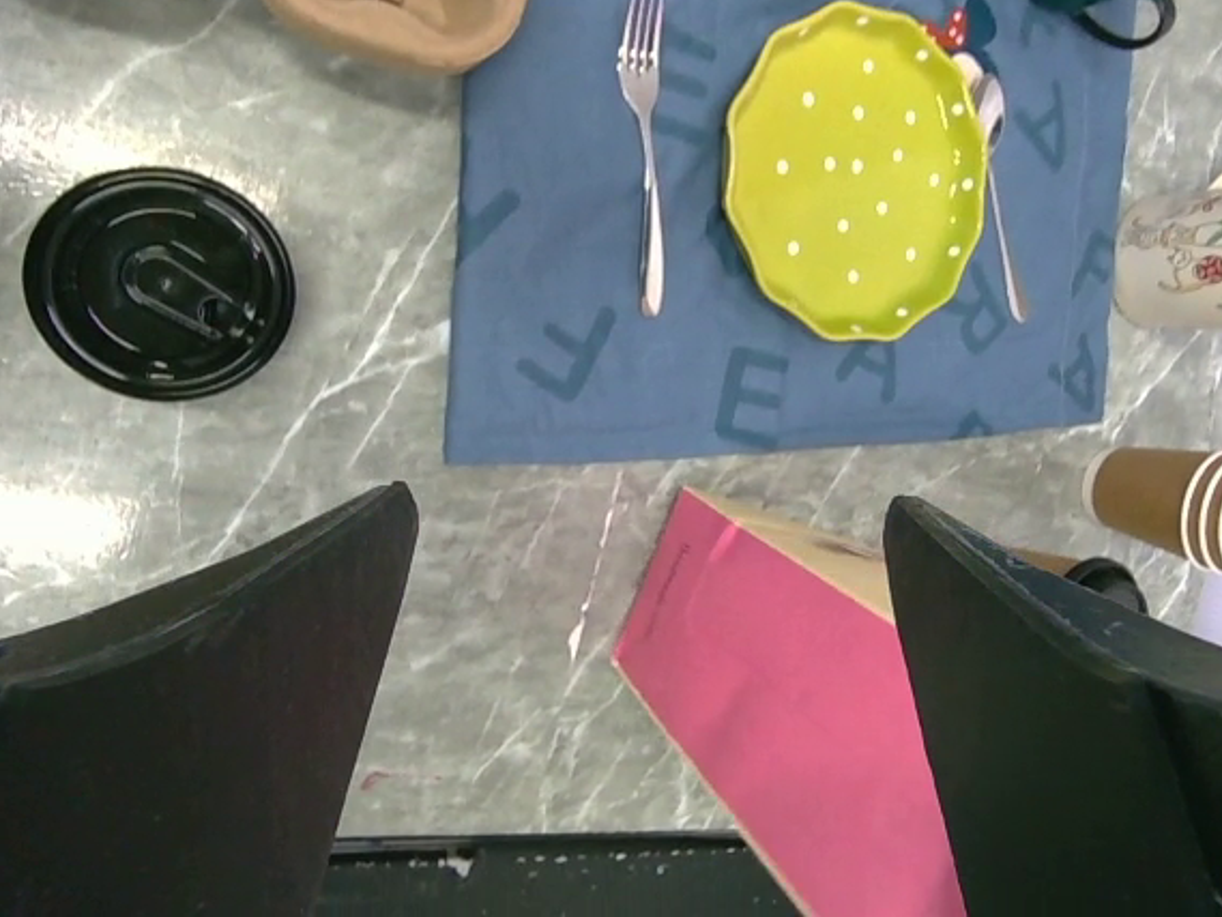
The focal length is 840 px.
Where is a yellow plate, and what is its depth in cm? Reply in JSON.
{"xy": [857, 175], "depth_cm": 51.0}
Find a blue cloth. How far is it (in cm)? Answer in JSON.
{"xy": [561, 374], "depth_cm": 44.0}
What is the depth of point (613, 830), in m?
0.498
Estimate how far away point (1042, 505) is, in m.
0.641
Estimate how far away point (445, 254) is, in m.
0.412
